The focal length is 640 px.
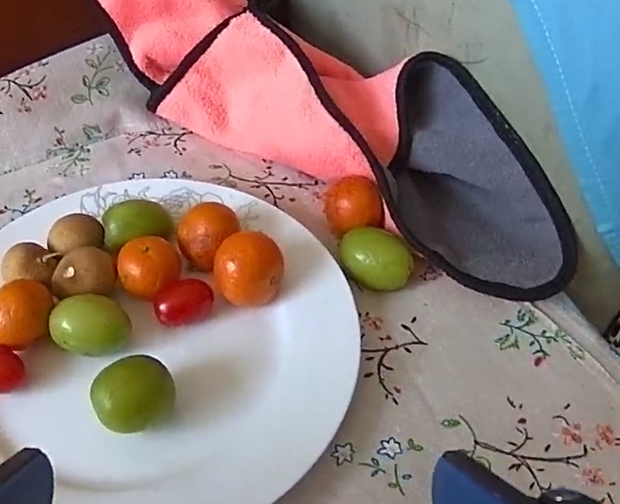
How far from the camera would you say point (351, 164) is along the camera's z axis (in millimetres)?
327

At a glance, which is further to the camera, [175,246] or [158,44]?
[158,44]

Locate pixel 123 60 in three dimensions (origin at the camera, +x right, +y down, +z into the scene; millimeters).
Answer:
(-121, -128, 402)

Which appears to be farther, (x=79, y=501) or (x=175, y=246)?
(x=175, y=246)

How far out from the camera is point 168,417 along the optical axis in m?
0.251

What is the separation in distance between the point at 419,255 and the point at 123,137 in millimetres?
204

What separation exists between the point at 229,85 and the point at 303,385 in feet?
0.678

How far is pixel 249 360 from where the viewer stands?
10.72 inches

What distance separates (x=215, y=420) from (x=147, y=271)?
7.5 centimetres

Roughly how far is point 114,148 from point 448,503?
33.1 centimetres

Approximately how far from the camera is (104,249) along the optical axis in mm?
302

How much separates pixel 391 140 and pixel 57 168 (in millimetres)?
200

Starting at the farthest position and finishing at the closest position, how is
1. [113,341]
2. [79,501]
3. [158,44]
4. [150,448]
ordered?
[158,44] → [113,341] → [150,448] → [79,501]

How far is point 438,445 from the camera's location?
0.809ft

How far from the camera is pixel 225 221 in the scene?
295mm

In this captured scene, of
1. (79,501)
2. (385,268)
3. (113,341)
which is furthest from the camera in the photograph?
(385,268)

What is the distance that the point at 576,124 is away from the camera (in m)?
0.262

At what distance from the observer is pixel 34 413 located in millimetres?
248

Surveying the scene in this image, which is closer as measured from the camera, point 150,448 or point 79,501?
point 79,501

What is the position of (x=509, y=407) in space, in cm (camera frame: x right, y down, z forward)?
(8.5, 6.4, 25.8)

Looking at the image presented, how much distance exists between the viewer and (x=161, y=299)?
0.278 meters

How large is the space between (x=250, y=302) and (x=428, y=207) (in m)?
0.114

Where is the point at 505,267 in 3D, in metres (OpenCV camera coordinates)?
(0.094, 0.006, 0.299)
